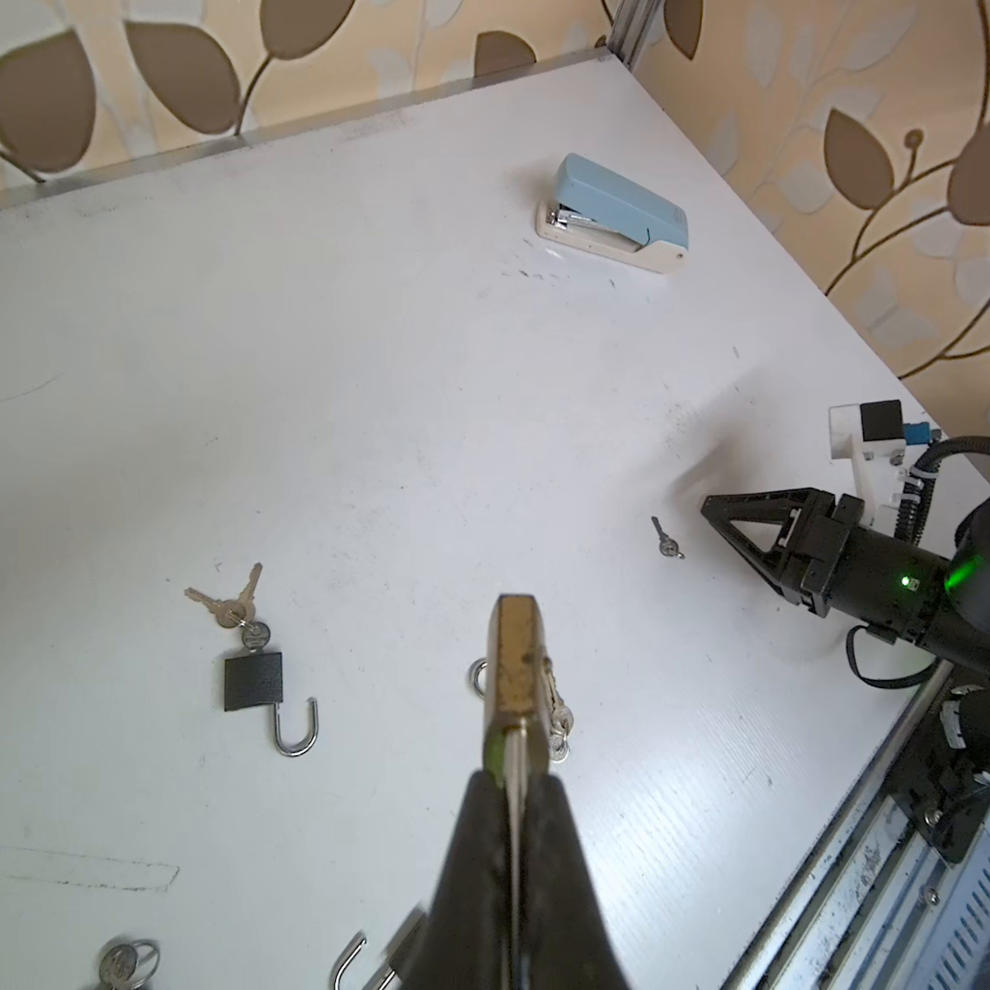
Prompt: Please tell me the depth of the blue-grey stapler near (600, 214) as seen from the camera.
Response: 51.7 cm

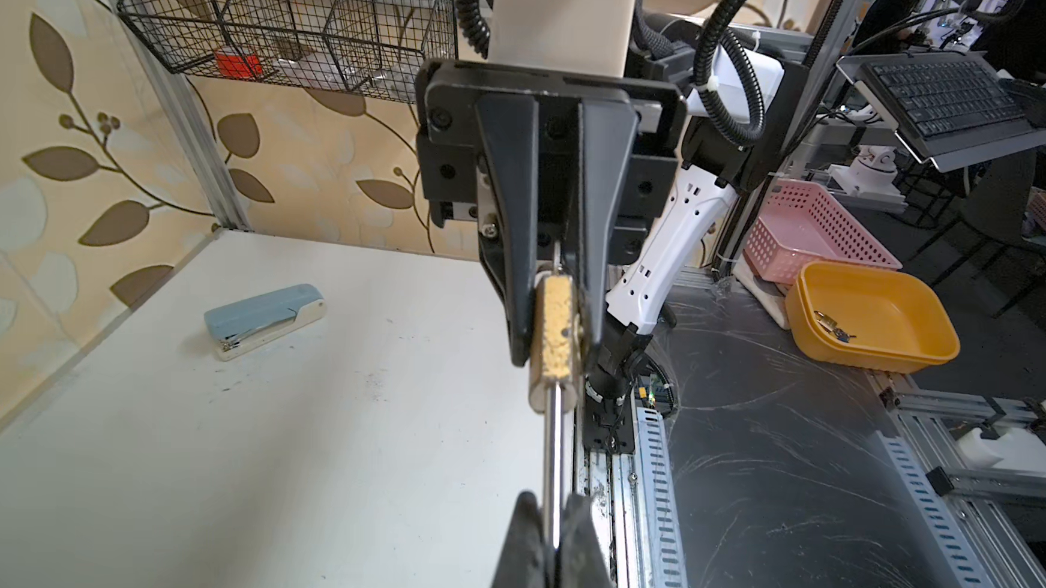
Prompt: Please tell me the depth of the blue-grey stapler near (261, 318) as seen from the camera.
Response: 58.9 cm

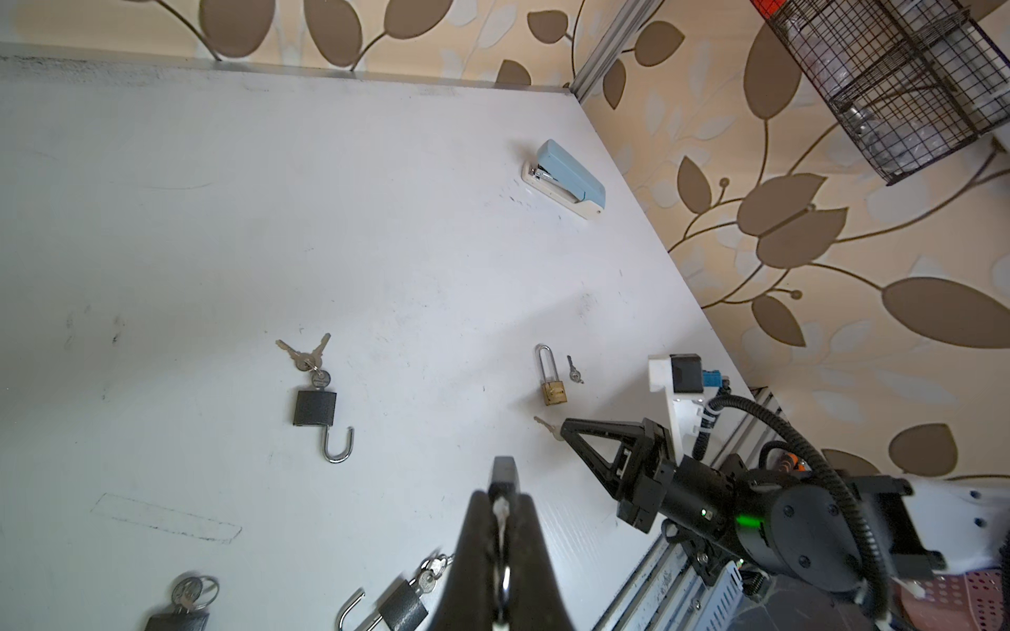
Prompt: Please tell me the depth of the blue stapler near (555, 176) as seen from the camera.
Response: 56.8 cm

